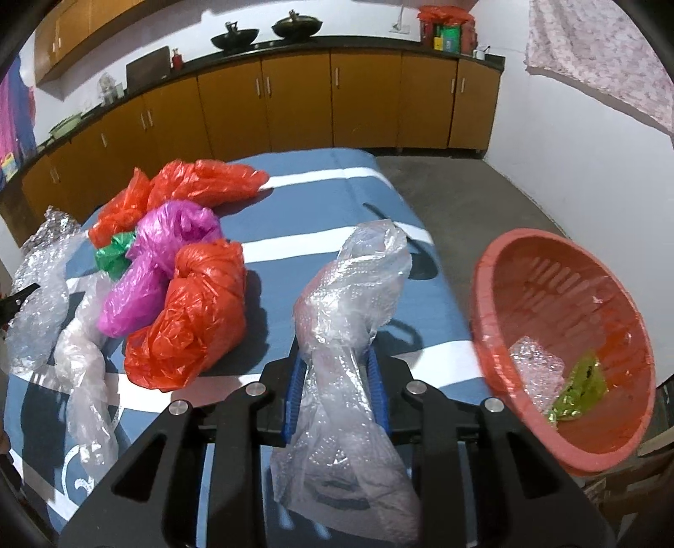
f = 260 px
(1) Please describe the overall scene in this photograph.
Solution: A black gripper holds a clear, crumpled plastic bag above a table covered with a blue and white striped cloth. Several other plastic bags in red, purple, green and clear lie on the left side of the table, while a reddish basket containing some plastic stands to the right. Wooden cabinets with a dark countertop line the background.
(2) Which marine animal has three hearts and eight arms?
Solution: The octopus
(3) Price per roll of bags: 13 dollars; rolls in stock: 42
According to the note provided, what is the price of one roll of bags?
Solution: The price of one roll of bags is 13 dollars.
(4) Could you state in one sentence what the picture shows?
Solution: The picture shows a robotic gripper holding a transparent plastic bag, with colourful plastic bags on a table and a basket nearby.
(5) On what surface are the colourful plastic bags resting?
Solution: They are resting on a table covered with a blue and white striped cloth.
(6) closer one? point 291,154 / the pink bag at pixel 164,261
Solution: pink bag at pixel 164,261
